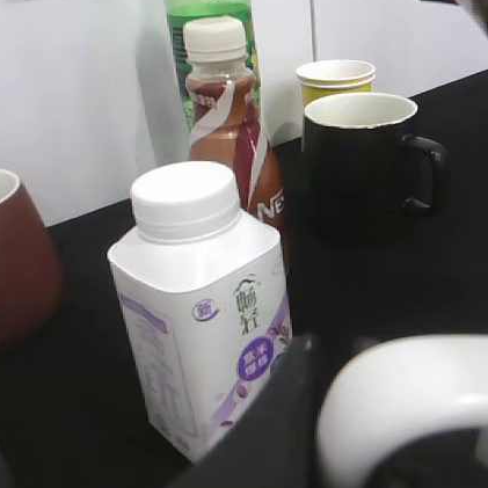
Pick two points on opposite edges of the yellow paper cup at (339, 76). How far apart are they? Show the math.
Actual size ≈ 7.0 cm
Endpoints: (301, 85), (374, 69)
Size in pixels = √((374 − 301)² + (85 − 69)²) = 75 px
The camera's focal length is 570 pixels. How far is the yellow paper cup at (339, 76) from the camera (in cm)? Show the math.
Depth = focal length × actual size ÷ size in pixels = 570 × 7.0 ÷ 75 = 53.2 cm
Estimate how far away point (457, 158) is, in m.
0.516
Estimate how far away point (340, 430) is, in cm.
7.4
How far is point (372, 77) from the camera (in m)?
0.506
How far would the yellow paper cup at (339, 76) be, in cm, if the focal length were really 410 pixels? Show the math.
Depth = focal length × actual size ÷ size in pixels = 410 × 7.0 ÷ 75 = 38.3 cm
